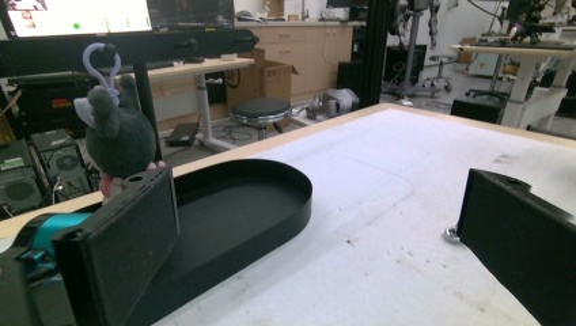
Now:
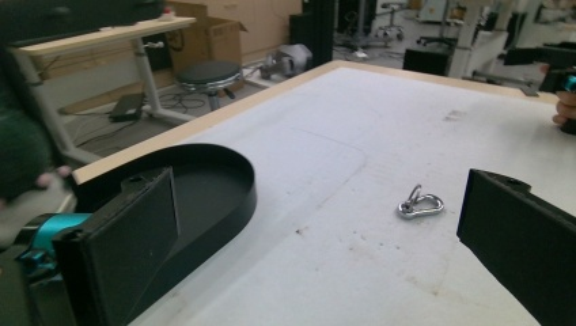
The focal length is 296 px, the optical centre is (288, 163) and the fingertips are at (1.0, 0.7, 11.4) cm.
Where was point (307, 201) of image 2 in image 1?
[357, 218]
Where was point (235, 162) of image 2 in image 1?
[293, 177]
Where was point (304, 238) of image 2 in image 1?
[355, 247]
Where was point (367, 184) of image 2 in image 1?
[414, 209]
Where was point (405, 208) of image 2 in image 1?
[452, 233]
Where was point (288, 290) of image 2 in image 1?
[339, 287]
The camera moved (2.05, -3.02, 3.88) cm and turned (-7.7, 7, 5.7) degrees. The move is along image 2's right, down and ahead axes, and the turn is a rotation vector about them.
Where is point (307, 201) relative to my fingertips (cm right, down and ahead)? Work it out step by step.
Same point in image 1: (357, 218)
Lens distortion: small
Without the rotation = (357, 218) rotated by (7.7, -7, -5.7) degrees = (322, 172)
Disparity in y = 172 - 201 = -29 px
Pixels from centre = 172 - 163 = 9 px
Depth = (focal length · move down - pixels from centre · move ahead) / disparity = (296 · (-3.02) - 9 · 3.88) / (-29) = (-893.92 - 34.92) / (-29) = -928.84 / (-29) = 32.0 cm
Right of the camera = (x - centre x) · depth / focal length = (307 - 288) · 32.0 / 296 = 2.1 cm
Down from the camera = (y - centre y) · depth / focal length = (201 - 163) · 32.0 / 296 = 4.1 cm
Offset = (right, down, depth) - fingertips = (2.1, 4.1, 32.0) - (1.0, 0.7, 11.4) = (1.1, 3.4, 20.6) cm
Between the fingers? no
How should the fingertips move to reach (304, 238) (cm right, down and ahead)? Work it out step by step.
Same point in image 1: (355, 247)
Lens distortion: small
Without the rotation = (355, 247) rotated by (7.7, -7, -5.7) degrees = (322, 199)
Disparity in y = 199 - 238 = -39 px
Pixels from centre = 199 - 163 = 36 px
Depth = (focal length · move down - pixels from centre · move ahead) / disparity = (296 · (-3.02) - 36 · 3.88) / (-39) = (-893.92 - 139.68) / (-39) = -1033.6 / (-39) = 26.5 cm
Right of the camera = (x - centre x) · depth / focal length = (304 - 288) · 26.5 / 296 = 1.4 cm
Down from the camera = (y - centre y) · depth / focal length = (238 - 163) · 26.5 / 296 = 6.7 cm
Offset = (right, down, depth) - fingertips = (1.4, 6.7, 26.5) - (1.0, 0.7, 11.4) = (0.4, 6.0, 15.1) cm
Between the fingers? no
